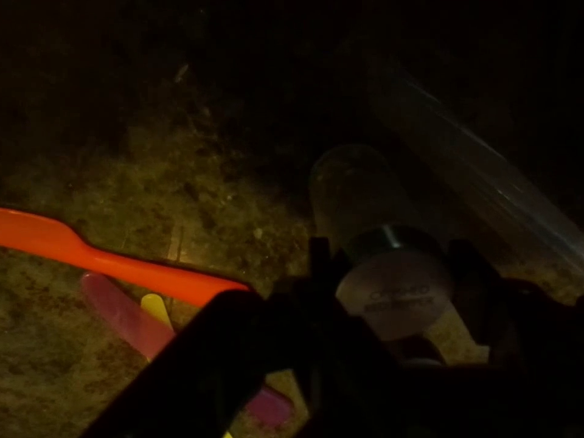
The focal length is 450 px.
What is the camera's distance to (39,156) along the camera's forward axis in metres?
0.212

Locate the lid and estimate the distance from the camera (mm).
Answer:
(395, 288), 151 mm

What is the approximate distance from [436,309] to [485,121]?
0.424ft

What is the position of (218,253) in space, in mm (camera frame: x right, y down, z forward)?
(-42, 20, 254)

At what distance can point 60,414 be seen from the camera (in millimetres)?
295

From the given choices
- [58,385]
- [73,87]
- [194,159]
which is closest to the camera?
[73,87]

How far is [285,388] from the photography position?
0.319 m

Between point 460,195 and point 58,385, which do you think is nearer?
point 460,195

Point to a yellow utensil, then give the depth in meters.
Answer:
(157, 309), 0.265 meters

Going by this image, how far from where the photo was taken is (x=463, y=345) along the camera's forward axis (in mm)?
324

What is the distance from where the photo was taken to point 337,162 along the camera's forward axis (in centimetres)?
21.8

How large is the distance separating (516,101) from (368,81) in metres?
0.084

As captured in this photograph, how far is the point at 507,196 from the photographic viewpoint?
26.4 cm

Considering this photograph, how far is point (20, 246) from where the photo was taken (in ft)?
0.761

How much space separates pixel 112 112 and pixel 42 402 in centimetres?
19.9

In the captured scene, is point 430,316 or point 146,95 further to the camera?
point 146,95

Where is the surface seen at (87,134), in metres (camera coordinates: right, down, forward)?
(-0.094, -0.039, 0.210)

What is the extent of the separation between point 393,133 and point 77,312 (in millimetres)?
202

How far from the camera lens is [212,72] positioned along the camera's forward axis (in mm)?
205
